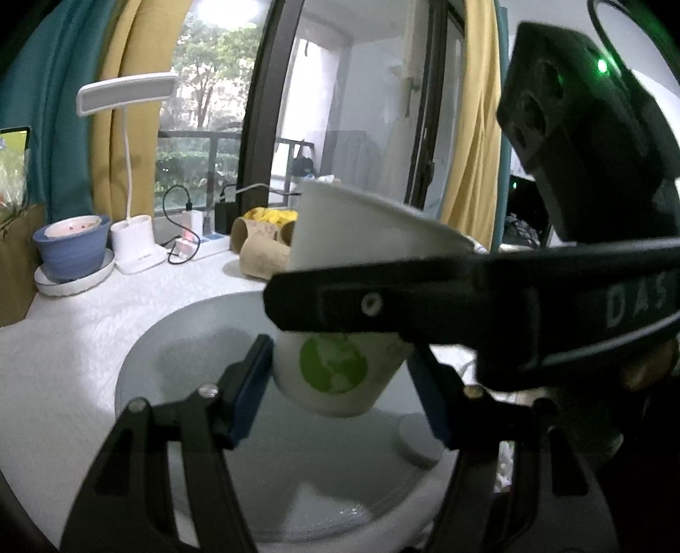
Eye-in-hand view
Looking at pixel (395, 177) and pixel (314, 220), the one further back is pixel (395, 177).
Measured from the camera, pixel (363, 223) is 0.072 metres away.
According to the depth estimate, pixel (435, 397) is 0.078 metres from the camera.
